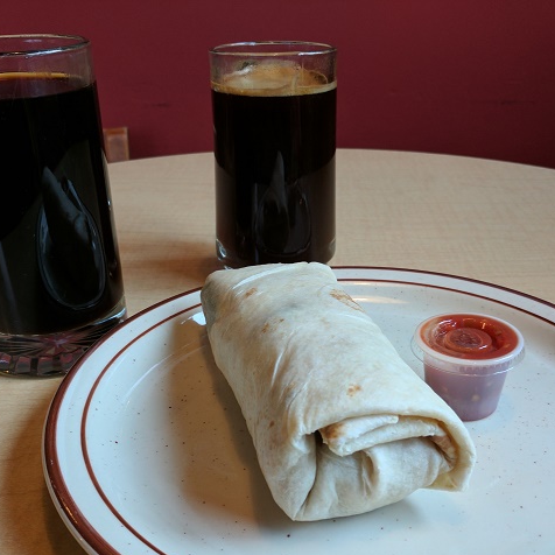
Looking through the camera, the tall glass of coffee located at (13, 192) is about 0.414 m away.
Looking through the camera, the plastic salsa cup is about 0.418 m away.
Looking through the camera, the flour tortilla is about 0.355 m away.
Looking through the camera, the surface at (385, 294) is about 0.503 m away.
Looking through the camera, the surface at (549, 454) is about 0.396 m away.
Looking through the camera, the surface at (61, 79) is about 0.411 m away.
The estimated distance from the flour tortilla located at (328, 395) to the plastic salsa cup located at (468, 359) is 0.090 m.
